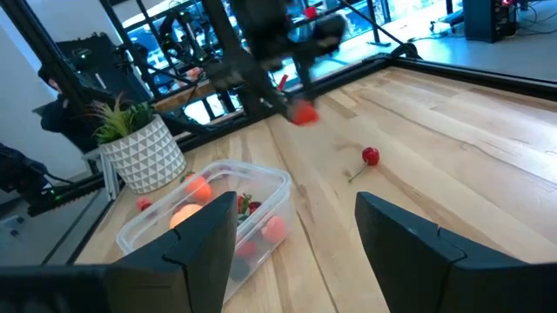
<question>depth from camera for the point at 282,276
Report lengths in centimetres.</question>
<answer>Its depth is about 28.6 centimetres.</answer>
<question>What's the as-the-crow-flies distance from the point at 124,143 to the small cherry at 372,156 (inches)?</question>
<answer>Straight line: 17.7 inches.</answer>
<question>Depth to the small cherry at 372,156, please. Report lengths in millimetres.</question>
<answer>387 millimetres or so.</answer>
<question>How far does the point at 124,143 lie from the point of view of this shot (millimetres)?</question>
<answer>Somewhere near 535 millimetres.</answer>
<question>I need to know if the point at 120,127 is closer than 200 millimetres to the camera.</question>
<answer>no</answer>
